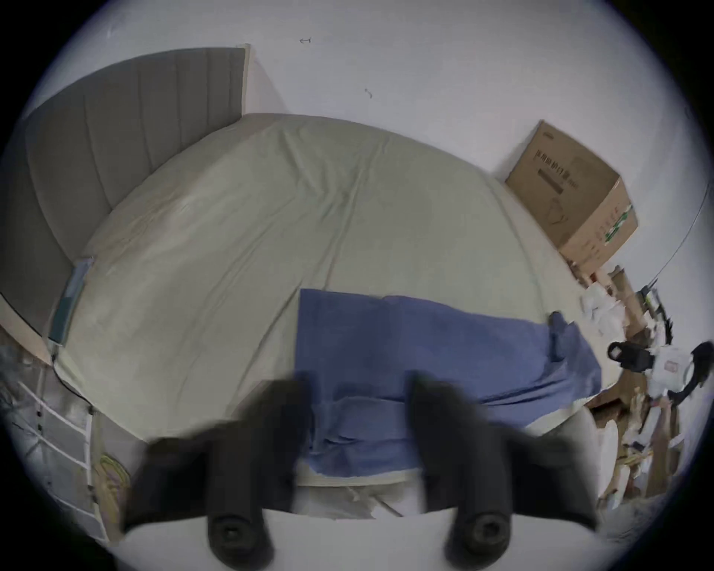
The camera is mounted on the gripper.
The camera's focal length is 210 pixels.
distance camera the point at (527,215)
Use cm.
approx. 72.2 centimeters
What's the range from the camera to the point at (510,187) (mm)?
approx. 951 millimeters
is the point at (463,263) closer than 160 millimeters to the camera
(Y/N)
N
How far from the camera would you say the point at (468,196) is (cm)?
approx. 56.8 centimeters
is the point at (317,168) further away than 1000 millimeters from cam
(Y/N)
N
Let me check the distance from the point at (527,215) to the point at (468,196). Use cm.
approx. 44.9 centimeters
